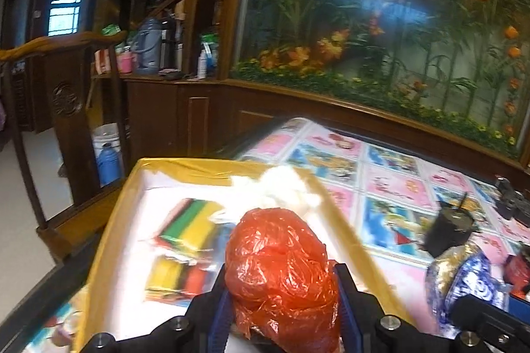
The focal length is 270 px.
1. Need the closer of the yellow-rimmed box and the crumpled red plastic bag to the camera.
The closer one is the crumpled red plastic bag.
2. I need the width of the crumpled red plastic bag. Roughly is fine.
About 43 mm across.
